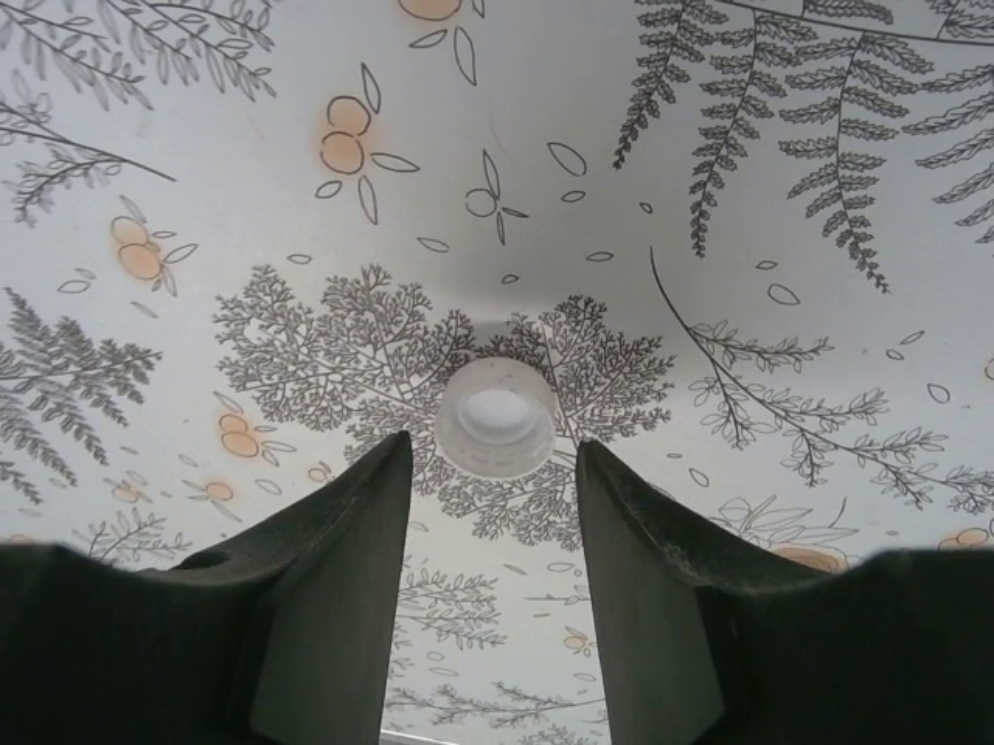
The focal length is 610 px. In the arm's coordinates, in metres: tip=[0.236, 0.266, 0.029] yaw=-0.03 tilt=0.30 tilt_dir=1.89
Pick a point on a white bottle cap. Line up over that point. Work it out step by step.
White bottle cap: pixel (494, 422)
Where the gripper would land: (498, 416)
Gap right in the picture ≈ -0.001 m
Gap up in the picture ≈ -0.002 m
Picture right, in the arm's axes = (cos(yaw), sin(yaw)) = (cos(-0.03), sin(-0.03)) = (1.000, -0.030)
Picture up, in the arm's axes = (-sin(yaw), cos(yaw)) = (0.030, 1.000)
Move = gap right × picture right + gap up × picture up = -0.001 × (1.000, -0.030) + (-0.002) × (0.030, 1.000) = (-0.001, -0.002) m
Target = tip + move = (0.236, 0.266) + (-0.001, -0.002) = (0.235, 0.264) m
Distance to move = √((-0.001)² + (-0.002)²) = 0.002 m
Lined up before the move (within 0.02 m)? 0.002 < 0.02, so yes
